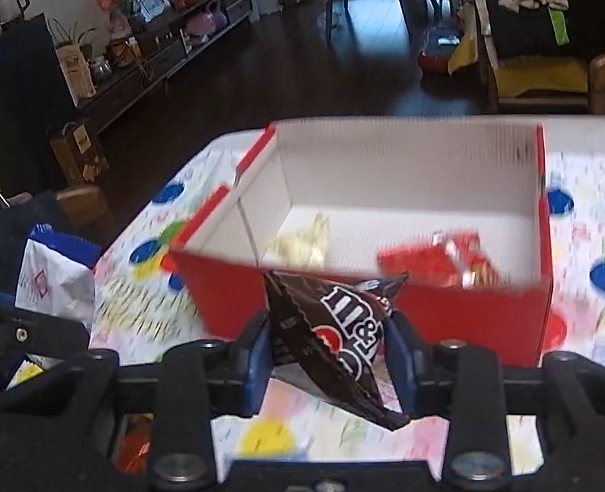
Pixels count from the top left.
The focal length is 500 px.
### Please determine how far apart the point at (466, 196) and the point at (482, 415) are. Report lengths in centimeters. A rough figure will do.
45cm.

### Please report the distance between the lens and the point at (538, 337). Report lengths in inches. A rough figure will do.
12in.

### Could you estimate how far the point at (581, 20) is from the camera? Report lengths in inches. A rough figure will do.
62in.

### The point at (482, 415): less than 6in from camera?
Yes.

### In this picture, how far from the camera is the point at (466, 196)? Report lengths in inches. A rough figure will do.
20in.

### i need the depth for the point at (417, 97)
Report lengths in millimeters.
2432mm.

